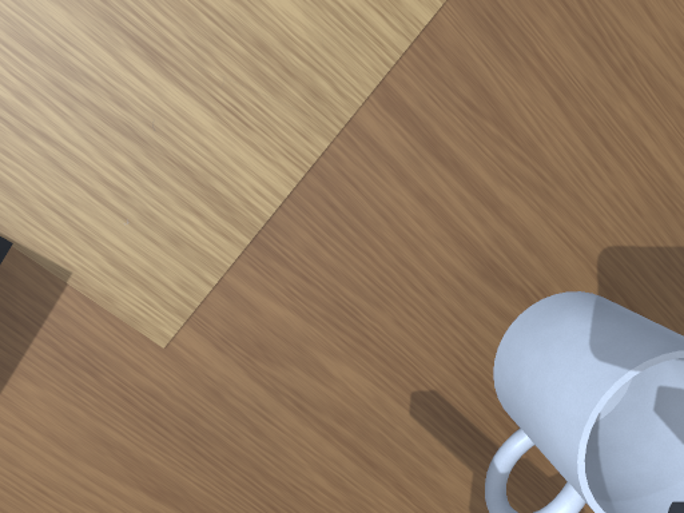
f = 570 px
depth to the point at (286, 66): 24.5 cm.
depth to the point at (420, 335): 28.2 cm.
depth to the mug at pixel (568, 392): 22.8 cm.
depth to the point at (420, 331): 28.2 cm.
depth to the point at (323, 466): 29.0 cm.
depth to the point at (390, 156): 26.1 cm.
